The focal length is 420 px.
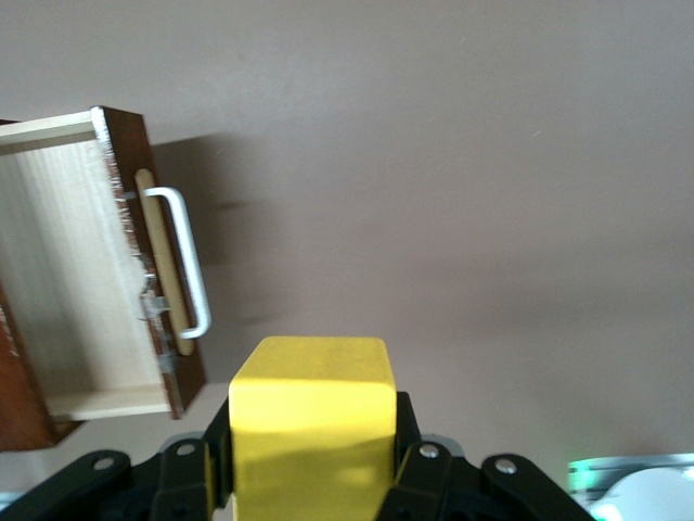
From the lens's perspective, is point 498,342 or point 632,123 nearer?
point 632,123

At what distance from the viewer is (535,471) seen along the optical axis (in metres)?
0.104

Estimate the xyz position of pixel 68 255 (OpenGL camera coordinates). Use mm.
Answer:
(-327, 8, -484)

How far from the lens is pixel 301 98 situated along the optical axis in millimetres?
537

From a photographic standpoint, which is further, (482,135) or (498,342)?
(498,342)

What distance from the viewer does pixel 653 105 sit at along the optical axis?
19.52 inches

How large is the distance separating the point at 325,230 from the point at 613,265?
15.03 inches

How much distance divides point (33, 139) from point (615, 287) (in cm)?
71.0

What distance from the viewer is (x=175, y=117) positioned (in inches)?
22.02

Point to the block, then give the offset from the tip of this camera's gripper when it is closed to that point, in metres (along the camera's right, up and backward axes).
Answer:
[311,418], offset (0.000, 0.015, 0.045)

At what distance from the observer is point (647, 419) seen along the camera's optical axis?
59.2 centimetres

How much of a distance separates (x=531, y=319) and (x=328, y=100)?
400mm

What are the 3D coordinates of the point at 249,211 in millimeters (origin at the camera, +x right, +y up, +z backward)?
(-138, 70, -580)

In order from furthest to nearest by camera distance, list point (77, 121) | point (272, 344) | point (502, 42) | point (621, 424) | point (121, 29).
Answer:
point (621, 424) → point (121, 29) → point (502, 42) → point (77, 121) → point (272, 344)

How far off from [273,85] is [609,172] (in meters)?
0.437

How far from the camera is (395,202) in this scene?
1.823ft

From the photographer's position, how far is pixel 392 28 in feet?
1.661

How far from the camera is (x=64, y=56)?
555 mm
